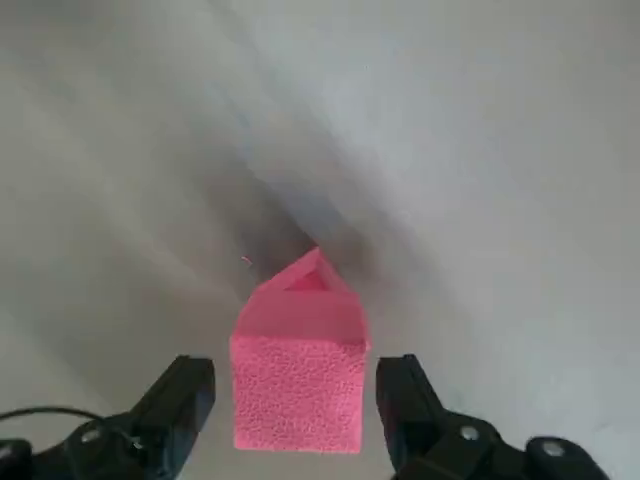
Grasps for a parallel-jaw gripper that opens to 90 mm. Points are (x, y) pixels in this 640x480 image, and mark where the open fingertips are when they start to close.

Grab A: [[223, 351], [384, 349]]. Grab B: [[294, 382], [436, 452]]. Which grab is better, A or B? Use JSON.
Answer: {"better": "A", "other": "finger_hits_object"}

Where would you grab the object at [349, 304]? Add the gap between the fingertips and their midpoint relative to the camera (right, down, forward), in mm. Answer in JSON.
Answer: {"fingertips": [[220, 337], [381, 372]], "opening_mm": 86, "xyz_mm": [-11, 58, 201]}

